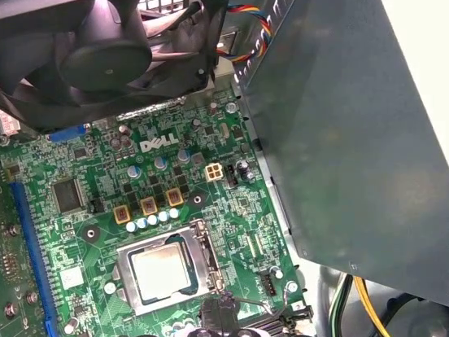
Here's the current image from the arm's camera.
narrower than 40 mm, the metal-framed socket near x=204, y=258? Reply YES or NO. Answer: NO
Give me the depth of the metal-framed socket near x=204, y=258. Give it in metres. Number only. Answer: 0.214
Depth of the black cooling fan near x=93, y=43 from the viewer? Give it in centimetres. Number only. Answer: 11.4
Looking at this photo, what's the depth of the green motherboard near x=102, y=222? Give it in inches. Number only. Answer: 8.6
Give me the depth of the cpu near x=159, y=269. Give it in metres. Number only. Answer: 0.210
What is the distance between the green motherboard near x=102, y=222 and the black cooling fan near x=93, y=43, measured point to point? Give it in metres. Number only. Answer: 0.132
